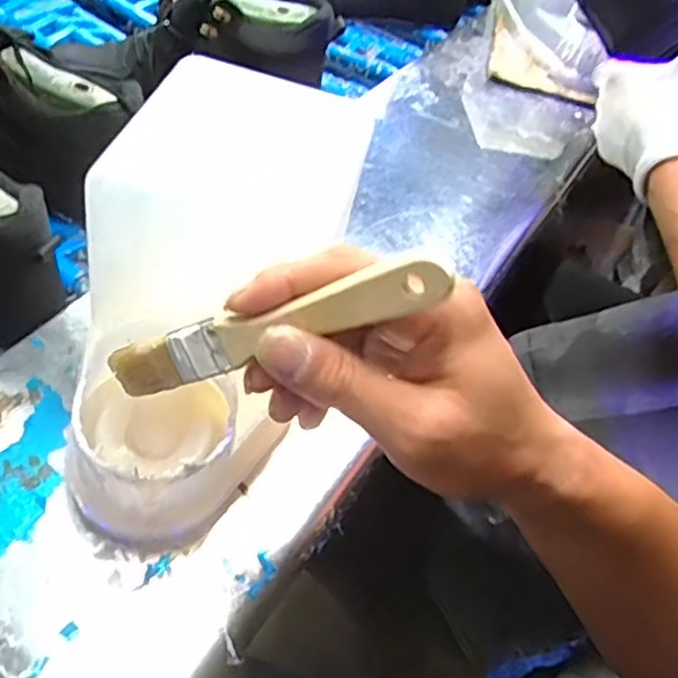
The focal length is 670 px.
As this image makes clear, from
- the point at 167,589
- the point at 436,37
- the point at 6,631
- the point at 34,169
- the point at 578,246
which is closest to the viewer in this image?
the point at 6,631

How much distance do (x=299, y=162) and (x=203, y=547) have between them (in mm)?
236

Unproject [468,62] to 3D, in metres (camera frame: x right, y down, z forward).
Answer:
(0.162, -0.349, 0.854)

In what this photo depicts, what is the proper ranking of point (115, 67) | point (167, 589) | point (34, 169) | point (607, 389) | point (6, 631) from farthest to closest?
1. point (607, 389)
2. point (115, 67)
3. point (34, 169)
4. point (167, 589)
5. point (6, 631)

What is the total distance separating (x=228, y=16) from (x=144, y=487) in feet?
1.528

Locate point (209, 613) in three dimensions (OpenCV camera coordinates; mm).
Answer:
(-70, 147, 358)

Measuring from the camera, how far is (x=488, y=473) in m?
0.276

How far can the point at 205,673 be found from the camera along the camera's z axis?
34.5 cm

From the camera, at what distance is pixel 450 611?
82.8 cm

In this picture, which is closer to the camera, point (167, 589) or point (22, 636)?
point (22, 636)

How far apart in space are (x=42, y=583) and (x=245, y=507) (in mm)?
115

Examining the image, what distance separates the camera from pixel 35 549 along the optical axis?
13.94 inches

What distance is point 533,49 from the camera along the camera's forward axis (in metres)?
0.880

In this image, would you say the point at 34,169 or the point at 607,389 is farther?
the point at 607,389

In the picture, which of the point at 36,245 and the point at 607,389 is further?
the point at 607,389

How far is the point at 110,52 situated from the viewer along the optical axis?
0.636 m

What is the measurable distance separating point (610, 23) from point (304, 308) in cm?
51.4

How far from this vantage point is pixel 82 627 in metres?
0.338

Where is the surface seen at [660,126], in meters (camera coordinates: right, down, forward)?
(0.254, -0.169, 0.555)

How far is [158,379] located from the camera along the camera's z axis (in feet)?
0.991

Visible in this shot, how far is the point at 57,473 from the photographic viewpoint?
1.264ft

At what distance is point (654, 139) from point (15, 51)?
50.8cm

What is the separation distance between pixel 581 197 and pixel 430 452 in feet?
3.809
